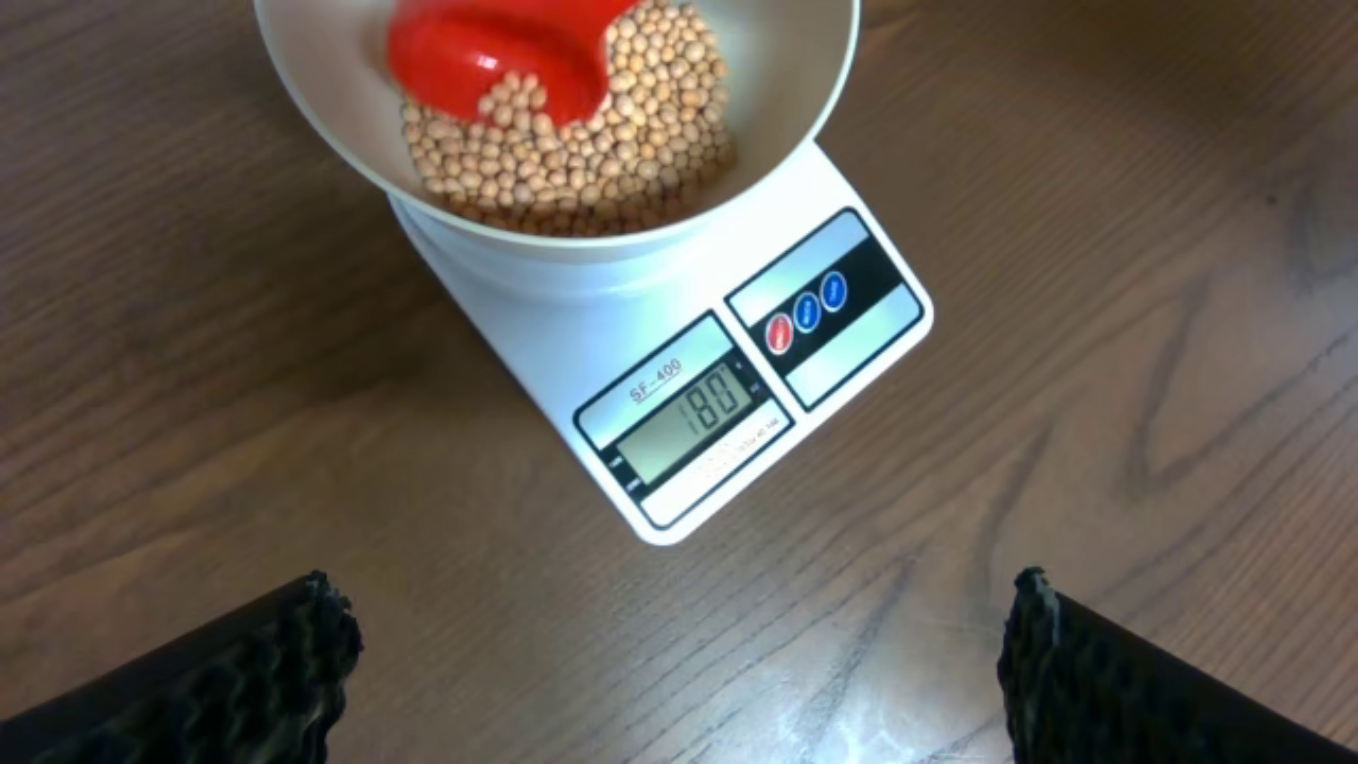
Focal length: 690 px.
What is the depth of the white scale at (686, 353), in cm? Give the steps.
Physical size: about 15.1 cm
Edge pixels: (520, 383), (820, 151)
Size in the image = sqrt((820 - 520)^2 + (383 - 151)^2) = 379 px
Depth = focal length * physical size / size in the image = 690 * 15.1 / 379 = 27.5 cm
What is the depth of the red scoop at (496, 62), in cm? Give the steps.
Physical size: about 7.1 cm
Edge pixels: (389, 62), (605, 62)
Size in the image = 605 - 389 = 216 px
Depth = focal length * physical size / size in the image = 690 * 7.1 / 216 = 22.7 cm
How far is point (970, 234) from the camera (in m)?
0.31
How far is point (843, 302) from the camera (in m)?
0.28
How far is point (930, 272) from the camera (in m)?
0.30
